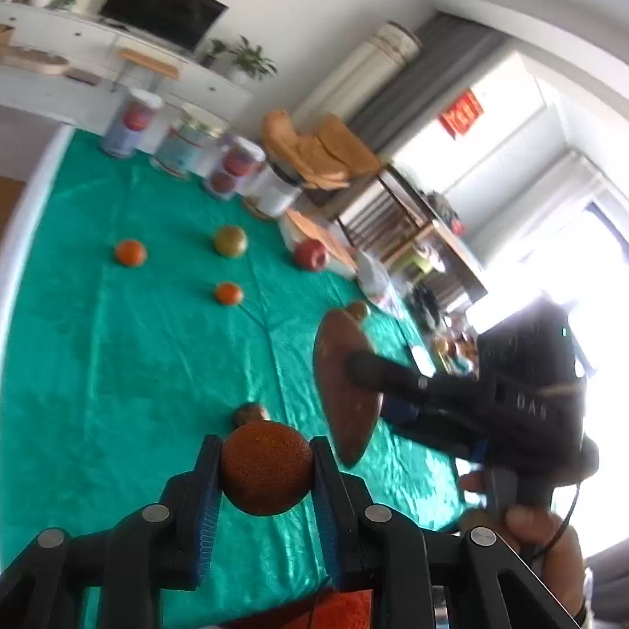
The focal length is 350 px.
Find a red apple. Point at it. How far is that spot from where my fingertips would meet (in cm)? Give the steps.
Where the fingertips would meet: at (263, 446), depth ≈ 13.1 cm
Red apple: at (312, 253), depth ≈ 65.0 cm
Ahead = object depth - fingertip depth = 65.0 - 13.1 = 51.9 cm
Right of the fingertips ≈ 9.2 cm
Down from the fingertips ≈ -22.8 cm
Distance = sqrt(ahead^2 + right^2 + down^2) = sqrt(51.9^2 + 9.2^2 + (-22.8)^2) = 57.4 cm
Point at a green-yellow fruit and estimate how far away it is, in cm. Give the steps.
Position in the image: (231, 241)
Edge pixels: (213, 242), (248, 242)
Size in pixels = 248 - 213 = 35 px
Actual size ≈ 5.3 cm
Depth = focal length * actual size / size in pixels = 350 * 5.3 / 35 = 53.0 cm
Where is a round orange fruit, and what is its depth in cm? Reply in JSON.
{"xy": [267, 469], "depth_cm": 10.4}
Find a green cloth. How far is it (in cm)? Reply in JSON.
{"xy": [154, 348], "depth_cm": 36.3}
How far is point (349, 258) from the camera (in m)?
0.829
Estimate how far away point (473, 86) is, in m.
1.719
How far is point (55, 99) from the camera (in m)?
1.365
